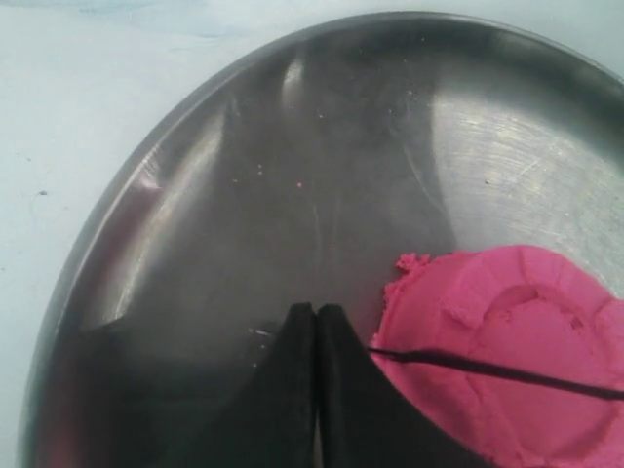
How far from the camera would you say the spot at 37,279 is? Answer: 0.122 m
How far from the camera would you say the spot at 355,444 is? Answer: 0.064 m
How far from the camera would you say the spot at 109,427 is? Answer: 0.115 m
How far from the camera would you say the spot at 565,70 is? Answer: 0.186 m
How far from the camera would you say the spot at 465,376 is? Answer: 0.114 m
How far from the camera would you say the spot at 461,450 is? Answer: 0.063 m
